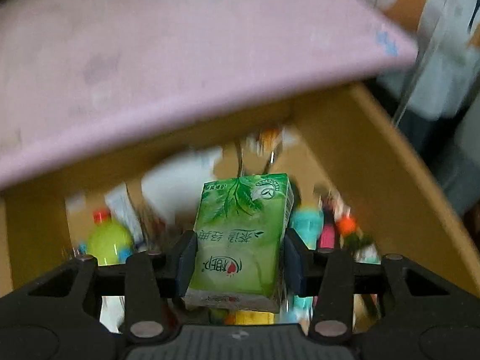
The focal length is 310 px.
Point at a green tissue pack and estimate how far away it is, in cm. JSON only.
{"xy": [242, 236], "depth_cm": 13.2}
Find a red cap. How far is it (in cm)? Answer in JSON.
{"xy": [101, 216], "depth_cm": 36.0}
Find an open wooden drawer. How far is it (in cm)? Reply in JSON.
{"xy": [380, 175], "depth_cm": 28.8}
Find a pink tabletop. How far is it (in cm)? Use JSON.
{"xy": [141, 58], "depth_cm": 23.6}
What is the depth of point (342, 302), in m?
0.068
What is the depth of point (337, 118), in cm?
33.2
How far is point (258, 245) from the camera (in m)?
0.127
